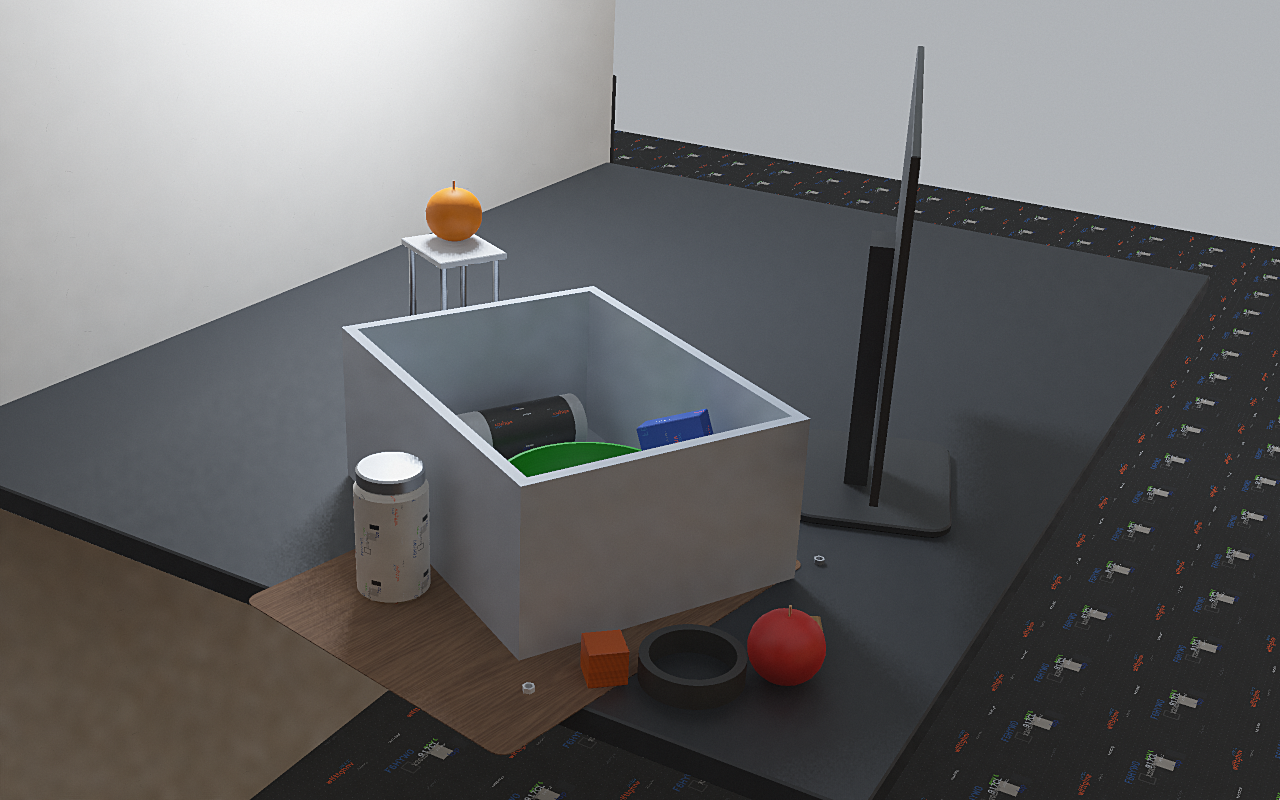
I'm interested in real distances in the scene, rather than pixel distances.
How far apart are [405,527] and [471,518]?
60 mm

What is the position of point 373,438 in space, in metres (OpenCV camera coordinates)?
(-0.271, 0.039, 1.483)

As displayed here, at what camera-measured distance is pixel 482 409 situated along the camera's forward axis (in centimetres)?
162.0

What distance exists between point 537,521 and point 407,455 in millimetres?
178

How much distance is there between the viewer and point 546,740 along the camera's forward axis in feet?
8.079

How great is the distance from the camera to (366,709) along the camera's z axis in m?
2.520

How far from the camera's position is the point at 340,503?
1.514 metres

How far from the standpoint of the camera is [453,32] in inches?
90.22

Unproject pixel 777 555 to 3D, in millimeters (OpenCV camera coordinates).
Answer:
(131, 148, 1390)

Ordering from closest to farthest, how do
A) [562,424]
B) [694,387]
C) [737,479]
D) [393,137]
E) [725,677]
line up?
[725,677] → [737,479] → [694,387] → [562,424] → [393,137]

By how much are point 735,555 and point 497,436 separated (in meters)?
0.322

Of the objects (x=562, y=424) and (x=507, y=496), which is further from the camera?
(x=562, y=424)

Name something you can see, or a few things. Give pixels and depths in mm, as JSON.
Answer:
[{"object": "cube", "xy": [604, 659], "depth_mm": 1223}]

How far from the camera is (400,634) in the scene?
50.99 inches

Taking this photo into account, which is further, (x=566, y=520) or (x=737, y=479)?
(x=737, y=479)

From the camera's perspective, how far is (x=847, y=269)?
7.499ft

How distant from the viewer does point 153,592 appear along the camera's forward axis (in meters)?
1.993

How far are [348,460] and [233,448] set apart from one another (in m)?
0.151
